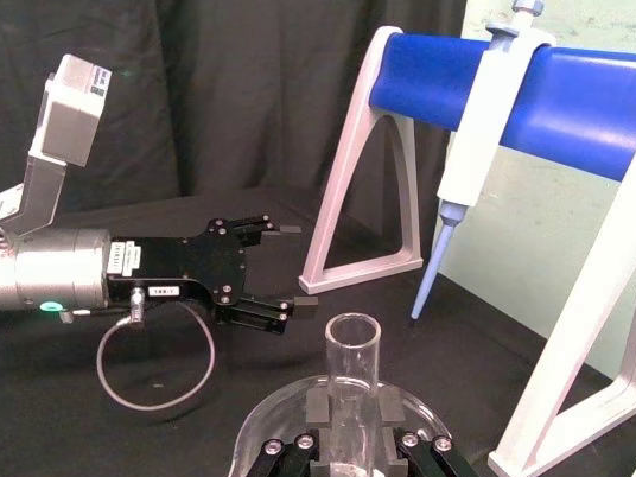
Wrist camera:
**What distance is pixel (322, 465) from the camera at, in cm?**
13.2

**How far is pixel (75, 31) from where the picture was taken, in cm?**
61.2

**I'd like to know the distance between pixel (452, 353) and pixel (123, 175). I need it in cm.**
54.9

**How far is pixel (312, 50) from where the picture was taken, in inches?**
30.2

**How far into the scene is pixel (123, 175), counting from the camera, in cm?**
72.0

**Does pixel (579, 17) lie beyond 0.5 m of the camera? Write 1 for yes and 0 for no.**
1

